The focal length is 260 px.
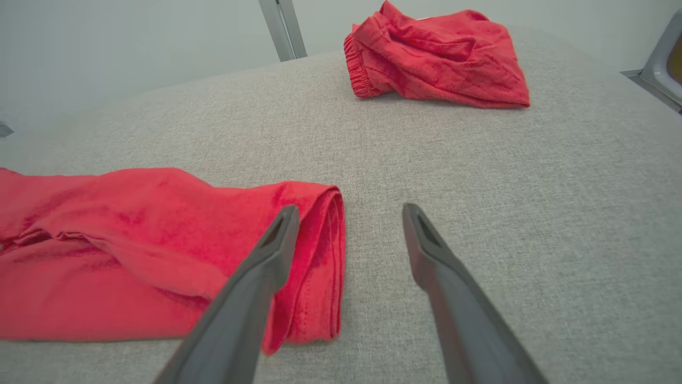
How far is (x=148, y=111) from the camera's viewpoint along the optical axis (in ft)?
1.100

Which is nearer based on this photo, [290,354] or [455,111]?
[290,354]

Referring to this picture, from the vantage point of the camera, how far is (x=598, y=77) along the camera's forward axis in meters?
0.236

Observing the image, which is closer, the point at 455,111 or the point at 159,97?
the point at 455,111

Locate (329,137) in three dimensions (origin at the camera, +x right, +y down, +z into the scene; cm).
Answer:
(-1.0, -4.5, 22.5)

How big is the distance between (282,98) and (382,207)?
18.2cm

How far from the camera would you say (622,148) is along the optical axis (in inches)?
6.90

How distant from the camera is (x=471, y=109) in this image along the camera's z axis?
0.224 meters

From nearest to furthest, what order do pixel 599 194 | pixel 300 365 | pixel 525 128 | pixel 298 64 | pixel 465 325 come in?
pixel 465 325 → pixel 300 365 → pixel 599 194 → pixel 525 128 → pixel 298 64

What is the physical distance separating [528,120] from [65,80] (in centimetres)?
98.7

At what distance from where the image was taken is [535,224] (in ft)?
0.497

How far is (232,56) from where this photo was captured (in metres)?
0.632

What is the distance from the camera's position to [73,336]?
0.497ft

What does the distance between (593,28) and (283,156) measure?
2.917ft

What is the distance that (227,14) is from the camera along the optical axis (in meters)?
0.566

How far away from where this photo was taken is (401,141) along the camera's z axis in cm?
20.8

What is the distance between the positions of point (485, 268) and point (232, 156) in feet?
0.684

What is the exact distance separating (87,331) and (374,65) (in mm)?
277

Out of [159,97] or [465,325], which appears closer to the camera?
[465,325]

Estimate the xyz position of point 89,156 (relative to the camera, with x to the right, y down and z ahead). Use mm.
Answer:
(-281, -37, 282)

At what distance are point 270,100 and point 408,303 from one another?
0.808 feet

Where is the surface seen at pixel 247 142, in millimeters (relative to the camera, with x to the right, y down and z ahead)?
(-86, -44, 240)

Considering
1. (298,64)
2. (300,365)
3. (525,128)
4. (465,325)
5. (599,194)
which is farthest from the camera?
(298,64)
